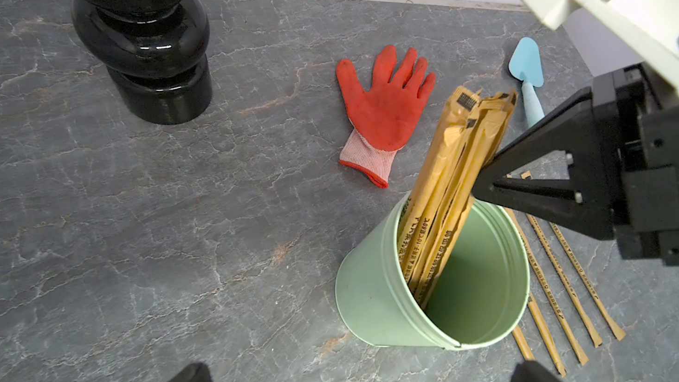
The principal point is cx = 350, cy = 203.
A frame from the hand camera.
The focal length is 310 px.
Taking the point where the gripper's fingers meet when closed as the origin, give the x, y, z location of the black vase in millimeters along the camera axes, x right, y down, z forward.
(-168, -185, 148)
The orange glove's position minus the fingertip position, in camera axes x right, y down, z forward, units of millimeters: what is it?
(39, -167, 330)
